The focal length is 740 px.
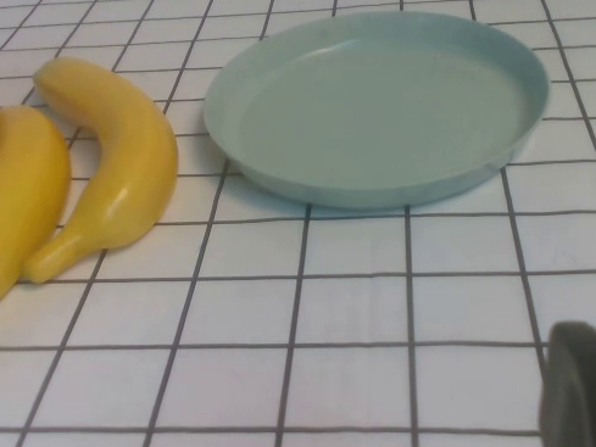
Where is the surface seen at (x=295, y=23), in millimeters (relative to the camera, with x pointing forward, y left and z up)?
(600, 2, 160)

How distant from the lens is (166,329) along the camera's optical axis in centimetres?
33.9

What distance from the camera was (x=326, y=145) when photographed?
44.0 cm

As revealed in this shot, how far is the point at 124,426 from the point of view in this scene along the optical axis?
0.976 ft

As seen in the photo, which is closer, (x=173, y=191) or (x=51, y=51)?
(x=173, y=191)

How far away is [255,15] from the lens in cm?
62.2

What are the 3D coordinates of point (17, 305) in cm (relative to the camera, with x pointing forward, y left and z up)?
(36.5, 13.6, -4.0)

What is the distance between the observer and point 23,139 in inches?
16.10

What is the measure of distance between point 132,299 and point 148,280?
0.01 metres

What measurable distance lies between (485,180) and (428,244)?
5.9 centimetres

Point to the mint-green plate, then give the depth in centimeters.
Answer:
(380,104), 47.0 centimeters

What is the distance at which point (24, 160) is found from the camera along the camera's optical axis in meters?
0.39

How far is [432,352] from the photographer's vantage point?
30.7 cm

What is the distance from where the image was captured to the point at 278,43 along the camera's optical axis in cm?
51.7

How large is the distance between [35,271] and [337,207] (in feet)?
0.51

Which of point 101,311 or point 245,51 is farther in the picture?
point 245,51

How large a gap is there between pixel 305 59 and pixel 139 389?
29.1cm

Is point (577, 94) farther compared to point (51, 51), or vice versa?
point (51, 51)
